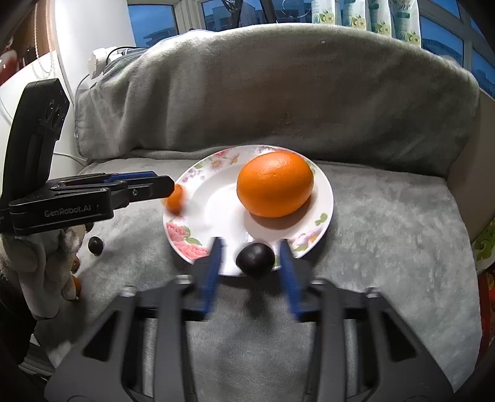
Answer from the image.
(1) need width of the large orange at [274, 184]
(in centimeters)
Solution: Approx. 7.4 cm.
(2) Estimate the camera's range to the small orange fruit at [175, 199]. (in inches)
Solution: Approx. 7.5 in.
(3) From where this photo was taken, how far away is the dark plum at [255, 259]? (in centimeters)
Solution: Approx. 11.2 cm.
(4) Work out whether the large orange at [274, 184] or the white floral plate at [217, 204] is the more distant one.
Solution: The white floral plate.
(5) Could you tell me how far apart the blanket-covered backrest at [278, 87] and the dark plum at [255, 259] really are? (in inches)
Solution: Approx. 7.8 in.
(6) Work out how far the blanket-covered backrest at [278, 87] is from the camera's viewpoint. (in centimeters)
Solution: Approx. 20.5 cm.
